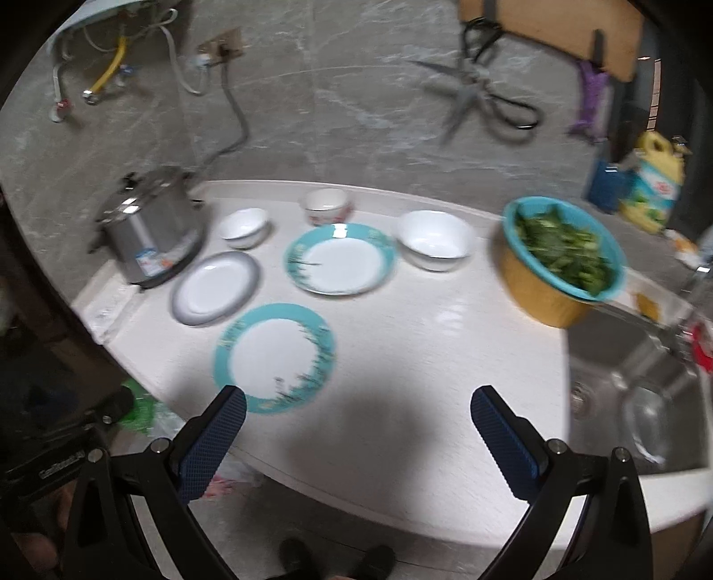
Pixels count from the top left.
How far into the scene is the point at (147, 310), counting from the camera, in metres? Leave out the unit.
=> 0.494
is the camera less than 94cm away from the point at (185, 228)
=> yes
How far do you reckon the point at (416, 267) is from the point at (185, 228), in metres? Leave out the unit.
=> 0.534
